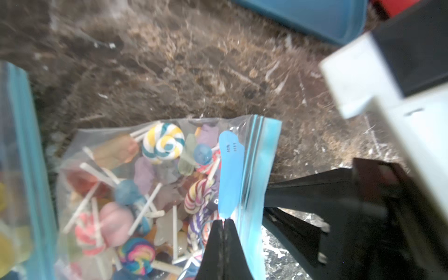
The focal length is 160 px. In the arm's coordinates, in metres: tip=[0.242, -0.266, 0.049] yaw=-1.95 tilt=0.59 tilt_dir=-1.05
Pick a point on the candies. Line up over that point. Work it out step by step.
Candies: at (162, 142)
Where the gripper would land: (214, 218)
Gap right in the picture ≈ -0.033 m
Gap up in the picture ≈ 0.049 m
Picture right, in the arm's axes = (cos(yaw), sin(yaw)) = (cos(-1.95), sin(-1.95)) = (-0.370, -0.929)
Picture up, in the arm's axes = (-sin(yaw), cos(yaw)) = (0.929, -0.370)
Move = gap right * picture right + gap up * picture up = -0.033 * (-0.370, -0.929) + 0.049 * (0.929, -0.370) = (0.058, 0.013) m
Goal = tip + move = (0.242, -0.266) + (0.058, 0.013) = (0.300, -0.253) m
Length of the move = sqrt(0.058^2 + 0.013^2) = 0.059 m
Lined up before moving (within 0.02 m)? 0.059 >= 0.02, so no
